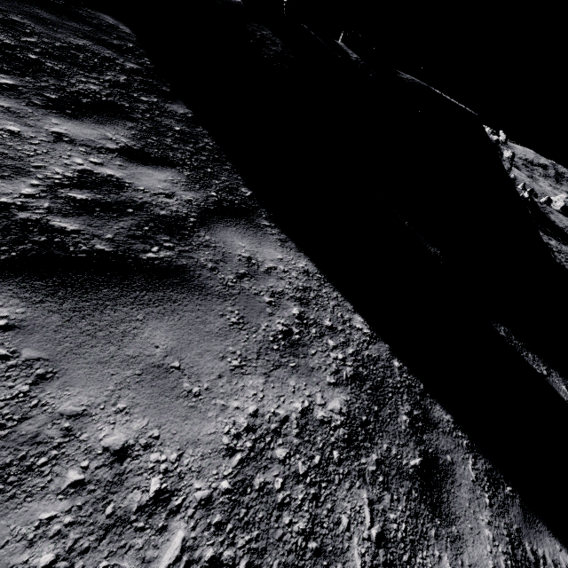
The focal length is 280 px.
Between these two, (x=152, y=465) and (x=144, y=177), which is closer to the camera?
(x=152, y=465)

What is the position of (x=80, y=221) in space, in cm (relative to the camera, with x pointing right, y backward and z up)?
(-157, -219, 48)

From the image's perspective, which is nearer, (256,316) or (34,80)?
(256,316)

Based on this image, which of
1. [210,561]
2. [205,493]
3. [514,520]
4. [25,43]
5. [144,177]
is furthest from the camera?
[25,43]

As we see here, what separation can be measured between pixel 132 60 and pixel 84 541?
623 cm

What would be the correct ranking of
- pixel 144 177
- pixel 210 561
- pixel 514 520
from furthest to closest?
pixel 144 177 → pixel 514 520 → pixel 210 561

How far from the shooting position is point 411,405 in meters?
2.47

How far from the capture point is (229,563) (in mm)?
1248

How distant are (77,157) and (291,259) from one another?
91.2 inches

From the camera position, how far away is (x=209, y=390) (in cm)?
173

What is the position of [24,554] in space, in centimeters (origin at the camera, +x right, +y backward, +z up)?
(-93, -101, -96)

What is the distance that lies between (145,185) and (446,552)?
12.4 ft

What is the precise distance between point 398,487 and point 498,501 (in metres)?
1.00

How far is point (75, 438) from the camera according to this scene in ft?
4.24

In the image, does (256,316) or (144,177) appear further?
(144,177)

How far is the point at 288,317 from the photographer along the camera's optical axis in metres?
2.52

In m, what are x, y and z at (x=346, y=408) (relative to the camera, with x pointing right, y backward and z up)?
(0.47, -2.12, -0.93)

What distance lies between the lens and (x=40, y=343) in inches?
58.8

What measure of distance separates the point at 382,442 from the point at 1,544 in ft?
6.63

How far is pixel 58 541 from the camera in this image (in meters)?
1.07

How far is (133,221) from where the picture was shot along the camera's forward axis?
246 centimetres

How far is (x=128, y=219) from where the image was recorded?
8.02 feet

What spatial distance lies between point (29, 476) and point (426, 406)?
272 centimetres
